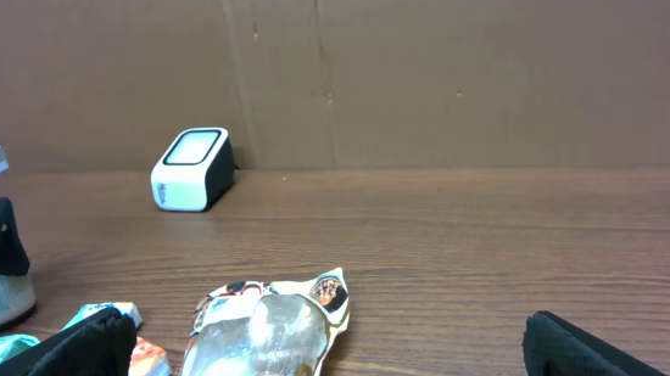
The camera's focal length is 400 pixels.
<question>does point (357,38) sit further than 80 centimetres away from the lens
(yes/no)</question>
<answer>No</answer>
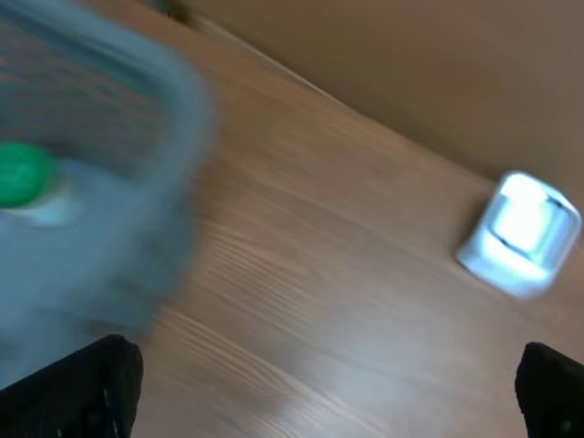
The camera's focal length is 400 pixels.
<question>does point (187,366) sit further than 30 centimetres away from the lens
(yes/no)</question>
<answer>Yes</answer>
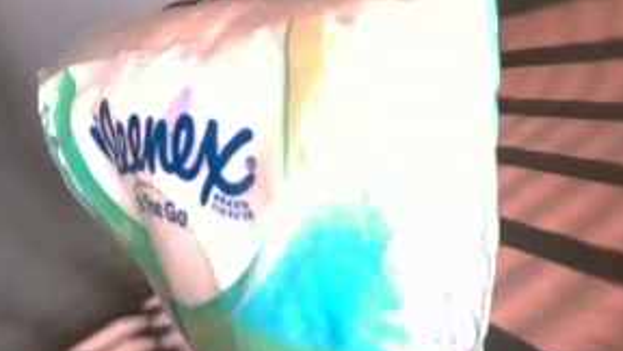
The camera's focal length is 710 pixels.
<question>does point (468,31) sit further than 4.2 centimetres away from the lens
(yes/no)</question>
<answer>Yes</answer>
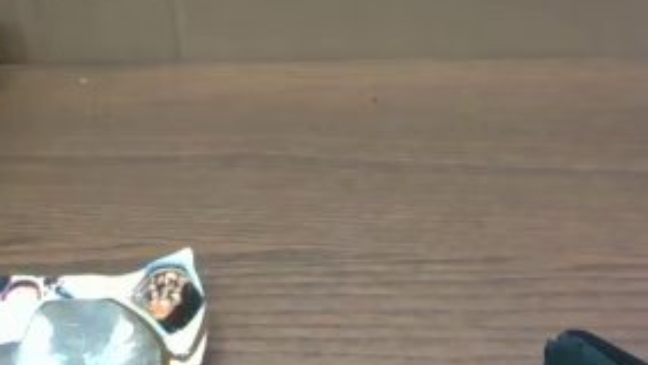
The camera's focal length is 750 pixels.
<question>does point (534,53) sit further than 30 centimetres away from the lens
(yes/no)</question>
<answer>Yes</answer>
